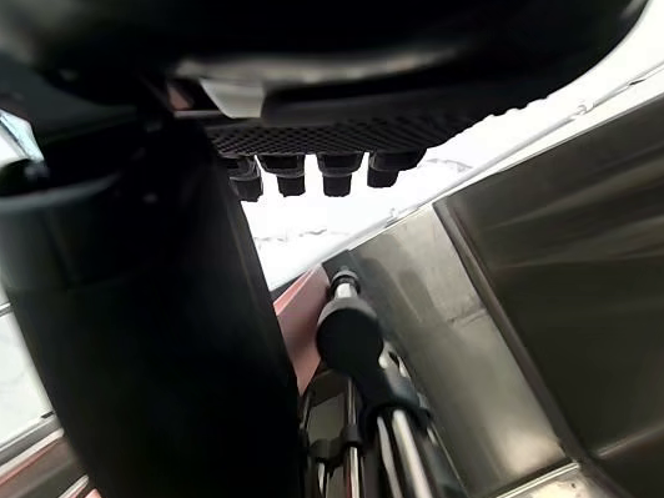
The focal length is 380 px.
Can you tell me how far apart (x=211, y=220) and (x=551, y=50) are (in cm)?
6.2

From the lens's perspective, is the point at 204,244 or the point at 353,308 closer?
the point at 204,244

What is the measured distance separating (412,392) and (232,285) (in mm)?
52

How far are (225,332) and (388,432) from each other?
0.043 meters

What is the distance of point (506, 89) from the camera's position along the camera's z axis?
0.226ft

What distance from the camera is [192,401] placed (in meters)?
0.058

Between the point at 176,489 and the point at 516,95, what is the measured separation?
89 mm

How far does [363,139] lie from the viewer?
0.286ft

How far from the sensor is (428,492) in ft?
0.221

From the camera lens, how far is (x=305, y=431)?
0.083 metres

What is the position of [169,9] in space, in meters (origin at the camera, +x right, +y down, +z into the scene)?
(-0.021, -0.031, 0.048)

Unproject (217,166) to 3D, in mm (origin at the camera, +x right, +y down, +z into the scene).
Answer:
(-21, -15, 69)

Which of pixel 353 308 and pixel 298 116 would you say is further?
pixel 353 308

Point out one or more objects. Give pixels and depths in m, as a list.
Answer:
- rack bars (370,372): 0.092 m

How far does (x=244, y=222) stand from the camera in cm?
7.2

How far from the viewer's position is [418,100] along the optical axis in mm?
70

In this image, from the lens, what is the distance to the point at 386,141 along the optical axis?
0.089 m

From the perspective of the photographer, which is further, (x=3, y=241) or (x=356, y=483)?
(x=356, y=483)
